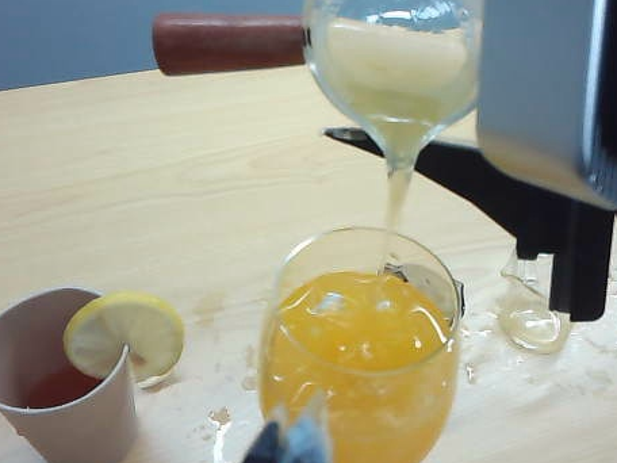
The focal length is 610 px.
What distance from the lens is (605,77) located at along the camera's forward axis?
9.6 cm

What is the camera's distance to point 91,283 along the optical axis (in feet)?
1.54

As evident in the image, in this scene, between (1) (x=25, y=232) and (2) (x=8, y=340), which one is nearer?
(2) (x=8, y=340)

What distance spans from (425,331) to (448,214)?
0.31 metres

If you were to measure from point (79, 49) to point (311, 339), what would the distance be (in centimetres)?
60.0

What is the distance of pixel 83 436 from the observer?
327 mm

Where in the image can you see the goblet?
(359, 368)

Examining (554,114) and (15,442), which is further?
(15,442)

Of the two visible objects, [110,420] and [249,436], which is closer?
[110,420]

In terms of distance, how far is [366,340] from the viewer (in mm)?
228

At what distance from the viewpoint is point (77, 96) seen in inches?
25.28

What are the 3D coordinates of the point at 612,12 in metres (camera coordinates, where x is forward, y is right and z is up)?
(0.094, 0.048, 0.035)

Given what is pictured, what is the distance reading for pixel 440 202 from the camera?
0.54m

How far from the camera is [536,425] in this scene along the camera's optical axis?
1.283 ft

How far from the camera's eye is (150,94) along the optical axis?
2.129ft

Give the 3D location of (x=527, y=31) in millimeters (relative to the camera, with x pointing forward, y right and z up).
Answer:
(103, 38, 35)

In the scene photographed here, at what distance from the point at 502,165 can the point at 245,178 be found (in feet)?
1.49

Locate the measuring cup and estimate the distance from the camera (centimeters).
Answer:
(399, 30), 16.9 centimeters

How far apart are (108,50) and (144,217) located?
0.971 feet
